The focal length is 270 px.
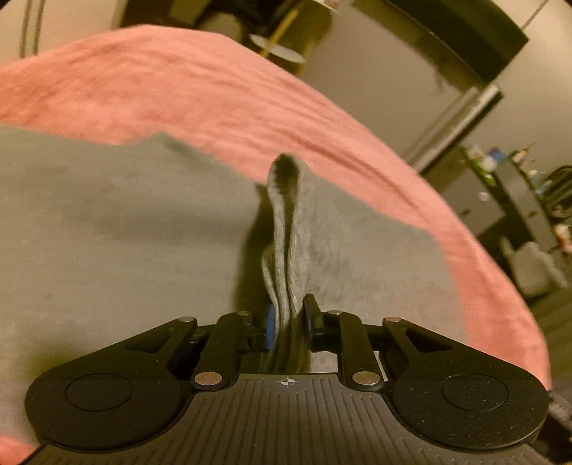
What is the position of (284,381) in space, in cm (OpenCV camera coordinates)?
(-0.1, 3.7, 6.0)

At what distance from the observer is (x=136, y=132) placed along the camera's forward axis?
22.0 centimetres

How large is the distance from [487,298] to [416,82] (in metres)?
1.629

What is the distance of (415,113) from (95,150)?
77.17 inches

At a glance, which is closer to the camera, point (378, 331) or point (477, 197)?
point (378, 331)

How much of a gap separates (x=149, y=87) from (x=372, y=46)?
1.755 m

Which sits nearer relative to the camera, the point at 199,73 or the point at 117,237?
the point at 117,237

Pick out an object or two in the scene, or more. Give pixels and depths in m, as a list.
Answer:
- pink ribbed bedspread [178,89]: 0.286 m

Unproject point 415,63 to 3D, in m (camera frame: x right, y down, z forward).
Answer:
(0.873, -1.174, 1.369)

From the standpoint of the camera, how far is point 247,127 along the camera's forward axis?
0.316 m

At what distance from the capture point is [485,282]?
1.610ft

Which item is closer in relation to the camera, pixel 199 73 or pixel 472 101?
pixel 199 73

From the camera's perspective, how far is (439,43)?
3.885 feet

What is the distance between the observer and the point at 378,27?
1291 mm

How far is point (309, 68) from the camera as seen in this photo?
1659mm

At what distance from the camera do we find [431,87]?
1.429 metres

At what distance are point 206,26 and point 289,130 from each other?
1588 mm

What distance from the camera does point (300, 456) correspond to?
0.121 ft
